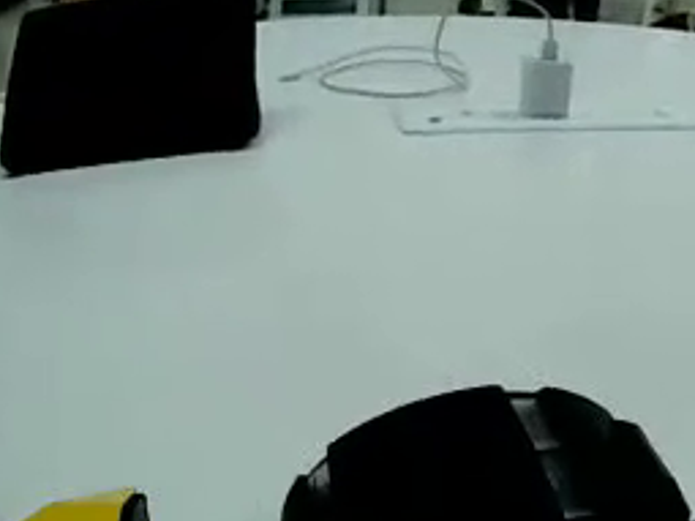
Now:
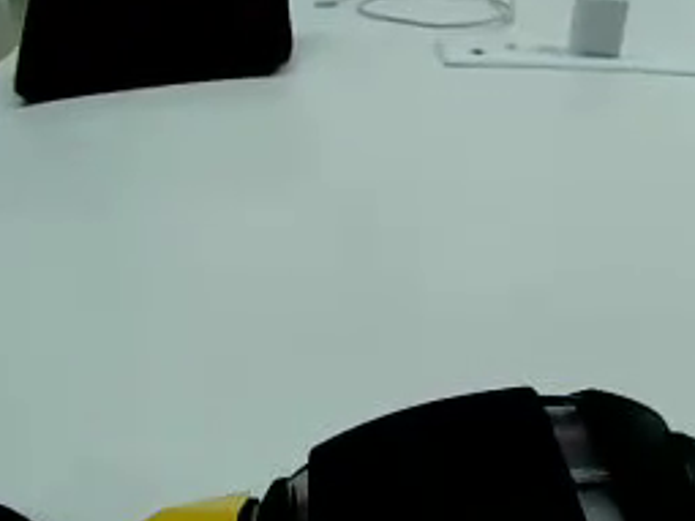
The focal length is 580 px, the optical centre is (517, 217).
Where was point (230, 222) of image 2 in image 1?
[214, 287]
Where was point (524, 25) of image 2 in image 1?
[478, 92]
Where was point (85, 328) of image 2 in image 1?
[86, 387]
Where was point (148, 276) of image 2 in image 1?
[142, 339]
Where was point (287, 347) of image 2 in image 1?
[277, 397]
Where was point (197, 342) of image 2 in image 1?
[193, 396]
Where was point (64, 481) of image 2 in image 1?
hidden
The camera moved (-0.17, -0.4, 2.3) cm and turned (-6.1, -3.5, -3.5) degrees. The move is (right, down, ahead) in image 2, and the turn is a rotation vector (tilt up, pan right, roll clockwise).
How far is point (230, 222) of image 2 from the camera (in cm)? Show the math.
Match in image 1: (214, 287)
Lens distortion: too large to triangulate
Depth by eye ≈ 23.9 cm
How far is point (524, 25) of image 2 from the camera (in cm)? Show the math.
Match in image 1: (478, 92)
Lens distortion: too large to triangulate
Depth by eye ≈ 53.6 cm
